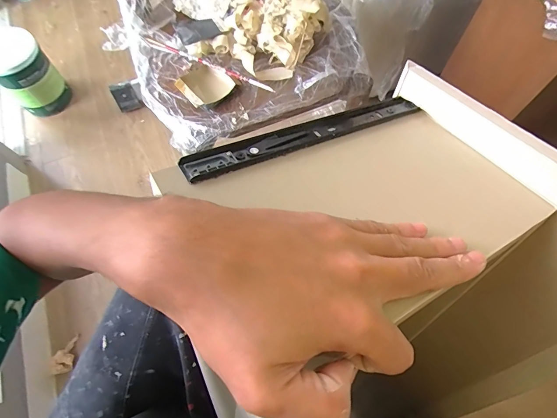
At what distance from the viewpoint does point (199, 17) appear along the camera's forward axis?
0.750 m

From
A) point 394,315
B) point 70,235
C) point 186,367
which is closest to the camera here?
point 394,315

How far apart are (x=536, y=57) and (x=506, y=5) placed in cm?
12.7

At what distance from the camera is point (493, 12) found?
27.94 inches

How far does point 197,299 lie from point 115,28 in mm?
787

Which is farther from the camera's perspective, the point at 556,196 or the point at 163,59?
the point at 163,59

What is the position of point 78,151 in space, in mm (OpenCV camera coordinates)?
(-667, -192, 1119)

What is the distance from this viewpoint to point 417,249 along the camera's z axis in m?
0.202

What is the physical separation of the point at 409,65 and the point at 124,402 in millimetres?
532

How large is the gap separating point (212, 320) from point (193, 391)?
1.256 ft

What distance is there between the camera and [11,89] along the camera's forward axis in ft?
3.387

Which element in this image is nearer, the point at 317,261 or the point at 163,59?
the point at 317,261

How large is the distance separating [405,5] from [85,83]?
3.779ft

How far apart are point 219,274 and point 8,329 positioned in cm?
22.2

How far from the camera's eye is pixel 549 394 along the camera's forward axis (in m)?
0.746

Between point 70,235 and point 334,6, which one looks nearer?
point 70,235

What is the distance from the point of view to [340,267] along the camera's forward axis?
16.2 cm

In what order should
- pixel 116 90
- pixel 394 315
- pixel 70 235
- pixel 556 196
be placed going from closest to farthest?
1. pixel 394 315
2. pixel 70 235
3. pixel 556 196
4. pixel 116 90

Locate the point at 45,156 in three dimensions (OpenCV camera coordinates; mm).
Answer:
(-764, -173, 1101)

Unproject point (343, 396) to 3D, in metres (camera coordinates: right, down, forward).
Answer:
(0.028, 0.081, 0.145)

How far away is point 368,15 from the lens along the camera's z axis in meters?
0.826

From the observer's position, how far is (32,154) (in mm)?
1079

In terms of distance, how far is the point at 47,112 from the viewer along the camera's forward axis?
116.2cm
